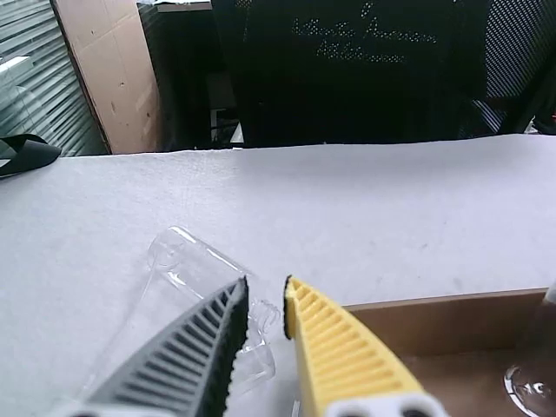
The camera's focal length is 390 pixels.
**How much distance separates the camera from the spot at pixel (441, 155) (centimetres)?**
43.7 centimetres

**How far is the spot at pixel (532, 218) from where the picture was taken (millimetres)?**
347 millimetres

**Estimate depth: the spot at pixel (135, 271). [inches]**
12.4 inches

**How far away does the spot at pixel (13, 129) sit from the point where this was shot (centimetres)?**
77.2 centimetres

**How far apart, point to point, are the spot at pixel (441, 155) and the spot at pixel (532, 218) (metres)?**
0.121 metres

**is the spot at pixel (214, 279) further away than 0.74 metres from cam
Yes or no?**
No

